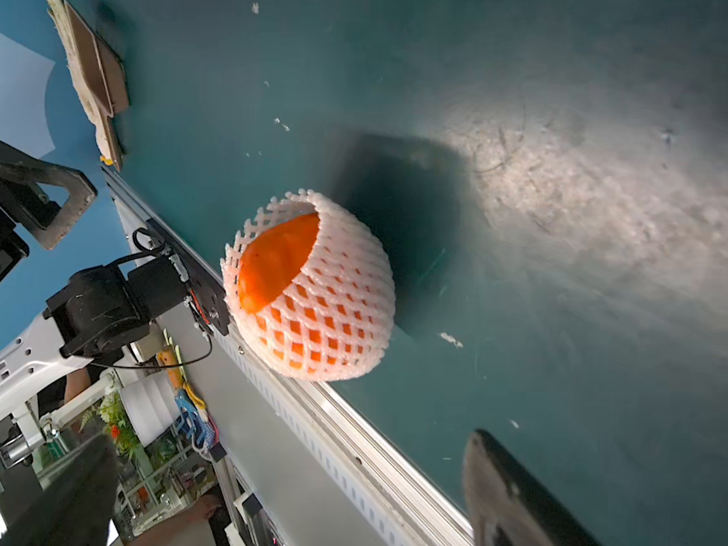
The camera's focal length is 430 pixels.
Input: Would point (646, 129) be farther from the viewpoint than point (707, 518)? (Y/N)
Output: N
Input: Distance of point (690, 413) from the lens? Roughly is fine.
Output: 166 millimeters
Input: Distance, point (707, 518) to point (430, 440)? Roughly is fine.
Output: 129 millimeters
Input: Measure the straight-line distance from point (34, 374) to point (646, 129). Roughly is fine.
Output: 531 millimeters
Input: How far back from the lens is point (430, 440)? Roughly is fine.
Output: 285 millimeters
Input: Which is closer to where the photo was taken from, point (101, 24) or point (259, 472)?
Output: point (101, 24)
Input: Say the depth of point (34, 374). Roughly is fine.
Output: 417 millimeters
